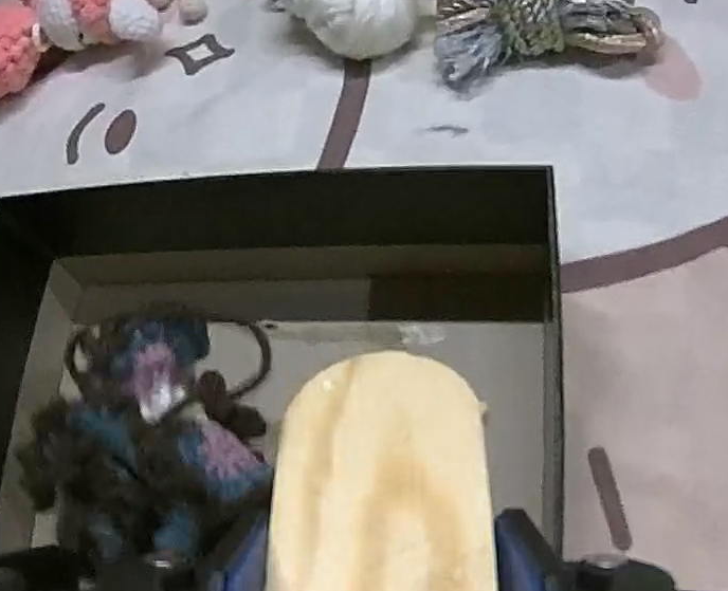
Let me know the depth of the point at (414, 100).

Maybe 32.9 cm.

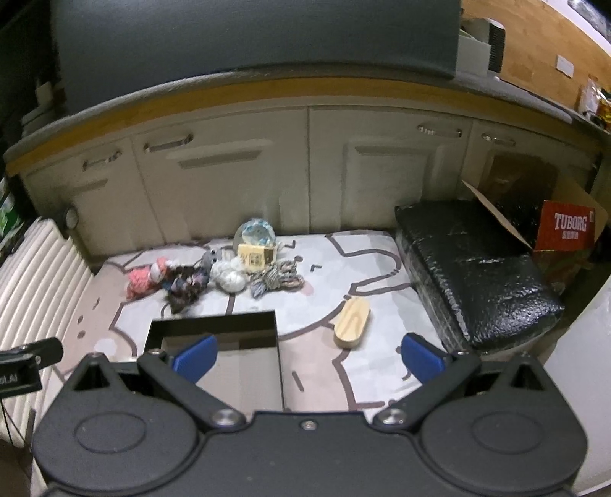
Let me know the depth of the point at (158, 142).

Maybe 44.4 cm.

